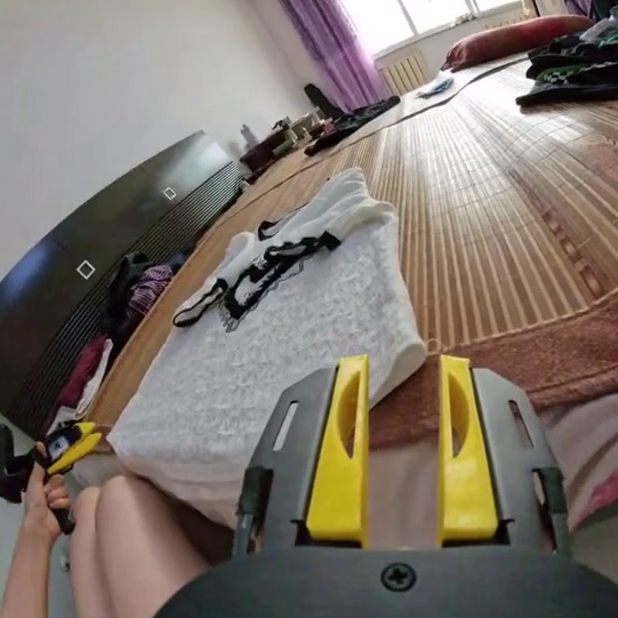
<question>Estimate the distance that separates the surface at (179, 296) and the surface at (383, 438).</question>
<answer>39.0 inches</answer>
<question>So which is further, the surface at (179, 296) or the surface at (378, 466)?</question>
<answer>the surface at (179, 296)</answer>
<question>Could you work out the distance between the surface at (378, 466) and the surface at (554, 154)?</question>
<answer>16.6 inches</answer>
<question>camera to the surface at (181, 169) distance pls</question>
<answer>90.4 inches</answer>
